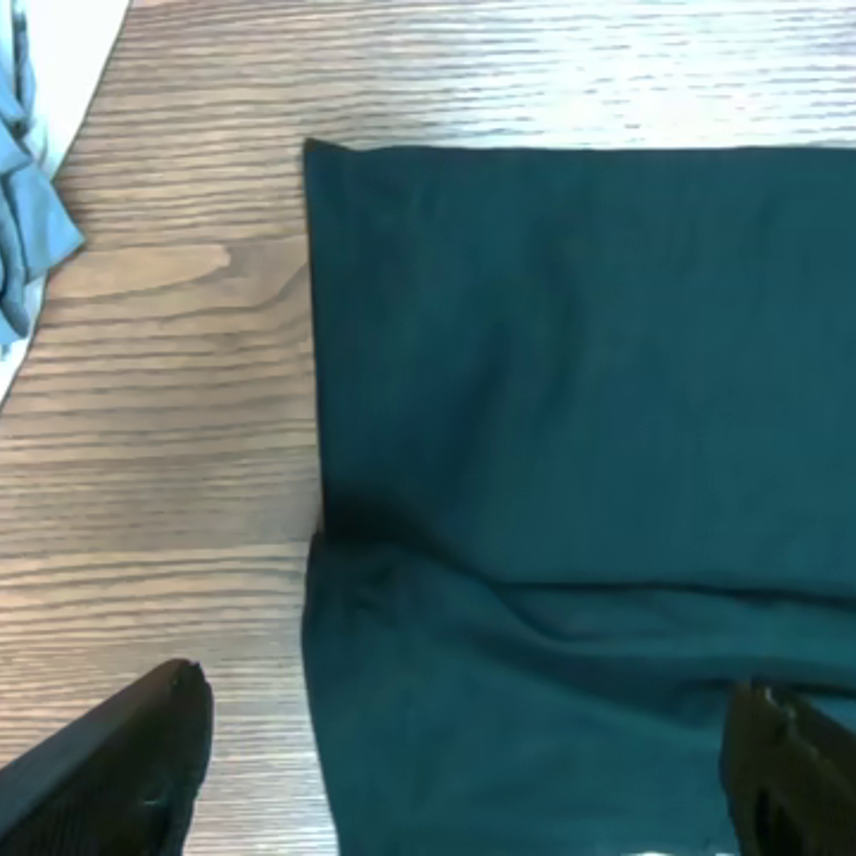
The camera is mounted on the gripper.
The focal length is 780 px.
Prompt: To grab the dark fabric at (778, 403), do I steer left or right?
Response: Looks like right.

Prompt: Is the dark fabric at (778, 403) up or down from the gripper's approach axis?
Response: The gripper should go down.

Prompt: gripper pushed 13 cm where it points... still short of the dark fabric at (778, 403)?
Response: yes

